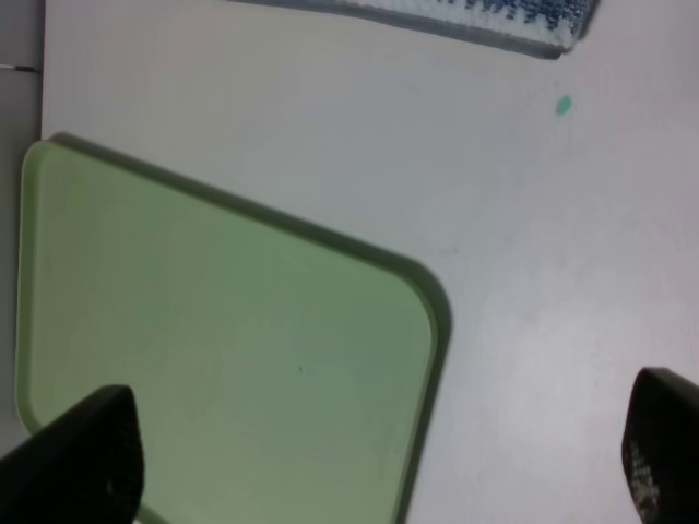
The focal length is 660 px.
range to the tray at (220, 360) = 491 millimetres
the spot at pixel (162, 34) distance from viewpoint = 489 millimetres
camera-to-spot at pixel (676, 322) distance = 300 millimetres
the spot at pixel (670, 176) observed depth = 292 millimetres
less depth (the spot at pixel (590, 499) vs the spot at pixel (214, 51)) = The spot at pixel (590, 499)
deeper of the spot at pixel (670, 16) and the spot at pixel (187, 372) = The spot at pixel (187, 372)
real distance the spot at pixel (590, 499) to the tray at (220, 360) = 270 millimetres
